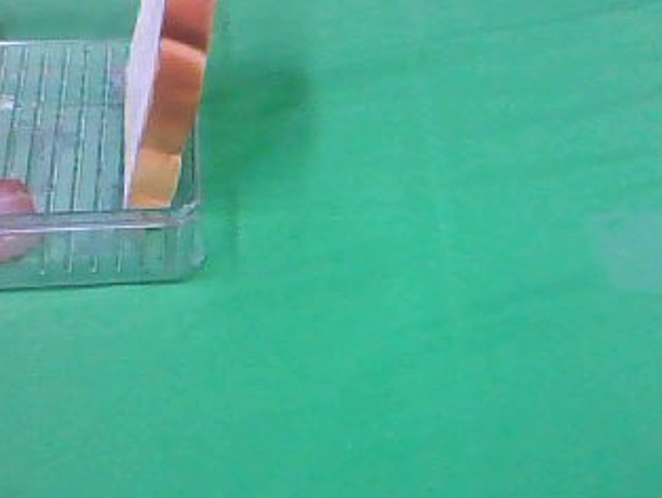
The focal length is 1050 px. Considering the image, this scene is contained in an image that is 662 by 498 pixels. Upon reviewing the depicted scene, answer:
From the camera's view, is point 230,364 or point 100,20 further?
point 100,20

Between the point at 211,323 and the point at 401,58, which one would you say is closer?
the point at 211,323

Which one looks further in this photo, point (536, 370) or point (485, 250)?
point (485, 250)

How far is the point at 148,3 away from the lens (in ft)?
1.531

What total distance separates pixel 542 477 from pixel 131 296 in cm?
18.7

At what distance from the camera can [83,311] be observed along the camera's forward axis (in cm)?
44.6

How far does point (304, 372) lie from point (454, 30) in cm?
24.2

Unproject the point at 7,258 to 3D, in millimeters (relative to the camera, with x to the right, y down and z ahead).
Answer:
(-138, 4, 449)

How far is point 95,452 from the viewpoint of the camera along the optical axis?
0.400m

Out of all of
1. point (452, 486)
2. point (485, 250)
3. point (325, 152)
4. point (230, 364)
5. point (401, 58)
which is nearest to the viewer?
point (452, 486)

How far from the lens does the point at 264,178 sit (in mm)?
503

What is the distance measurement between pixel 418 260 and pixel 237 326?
8.8 cm

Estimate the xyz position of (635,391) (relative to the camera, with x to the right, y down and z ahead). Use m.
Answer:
(0.123, 0.058, 0.428)

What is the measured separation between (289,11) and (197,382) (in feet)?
0.822

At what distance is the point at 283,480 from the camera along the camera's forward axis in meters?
0.394

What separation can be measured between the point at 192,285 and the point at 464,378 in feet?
0.406

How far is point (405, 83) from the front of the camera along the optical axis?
0.553 meters

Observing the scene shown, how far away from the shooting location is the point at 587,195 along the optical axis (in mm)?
503

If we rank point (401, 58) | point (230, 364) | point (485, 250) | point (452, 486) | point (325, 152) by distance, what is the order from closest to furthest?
point (452, 486), point (230, 364), point (485, 250), point (325, 152), point (401, 58)

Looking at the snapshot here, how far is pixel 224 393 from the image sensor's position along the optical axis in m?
0.420

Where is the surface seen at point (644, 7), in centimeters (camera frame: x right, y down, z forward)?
(17.5, -13.4, 60.3)

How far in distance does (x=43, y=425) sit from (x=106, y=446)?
0.027m

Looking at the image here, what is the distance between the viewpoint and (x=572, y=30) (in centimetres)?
58.6
